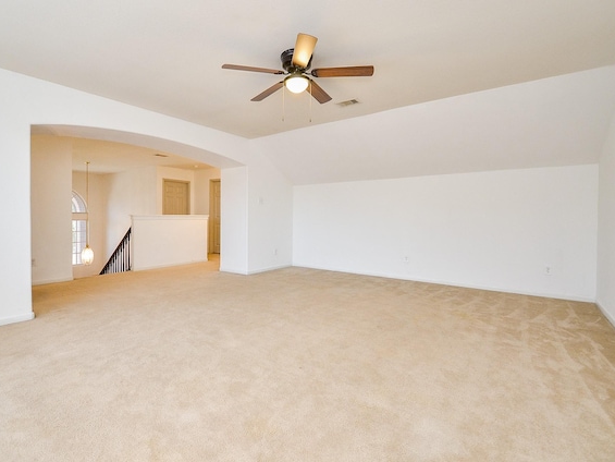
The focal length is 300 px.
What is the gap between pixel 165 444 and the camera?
1.46 meters

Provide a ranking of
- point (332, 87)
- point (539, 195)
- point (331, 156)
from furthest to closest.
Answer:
1. point (331, 156)
2. point (539, 195)
3. point (332, 87)

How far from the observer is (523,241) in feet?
15.3

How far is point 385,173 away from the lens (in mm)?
5706

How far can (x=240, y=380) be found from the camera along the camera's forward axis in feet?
6.80

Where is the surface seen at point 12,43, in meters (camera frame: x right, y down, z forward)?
(-2.59, -1.65, 2.52)

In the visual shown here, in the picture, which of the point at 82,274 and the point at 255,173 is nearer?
the point at 255,173

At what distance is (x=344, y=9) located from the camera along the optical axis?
2.17m

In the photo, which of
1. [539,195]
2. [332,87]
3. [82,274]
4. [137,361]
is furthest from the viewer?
[82,274]

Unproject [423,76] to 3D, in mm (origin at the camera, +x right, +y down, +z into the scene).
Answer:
(1236, -1647, 3262)

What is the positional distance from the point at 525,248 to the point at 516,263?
244 millimetres

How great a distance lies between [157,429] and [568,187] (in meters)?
5.52

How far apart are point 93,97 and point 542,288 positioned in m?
6.64

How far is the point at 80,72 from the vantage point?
3.04m

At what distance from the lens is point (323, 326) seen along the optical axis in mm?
3185

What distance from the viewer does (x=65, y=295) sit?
4088 mm

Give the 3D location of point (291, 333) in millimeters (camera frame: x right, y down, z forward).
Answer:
(-168, 1013, 2953)

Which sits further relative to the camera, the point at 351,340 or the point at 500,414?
the point at 351,340

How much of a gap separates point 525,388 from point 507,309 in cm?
206

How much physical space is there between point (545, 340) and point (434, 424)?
1936 mm

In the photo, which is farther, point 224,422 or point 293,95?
point 293,95

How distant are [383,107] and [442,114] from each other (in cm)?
79

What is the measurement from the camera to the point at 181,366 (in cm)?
224
